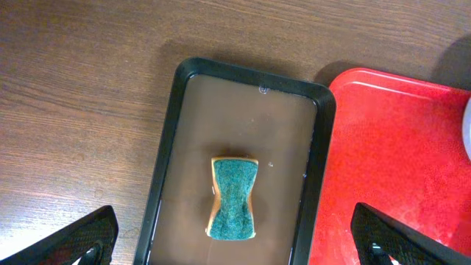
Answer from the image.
(1) Does the hand's line of travel pass the sponge at (235, 198) at a distance of 0.05 meters or less? Yes or no?
Solution: no
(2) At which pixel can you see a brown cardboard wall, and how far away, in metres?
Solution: no brown cardboard wall visible
(3) Is the black tray at (163, 147) located on the left relative to the gripper in this image? Yes or no?
Solution: yes
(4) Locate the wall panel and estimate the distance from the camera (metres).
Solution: not in view
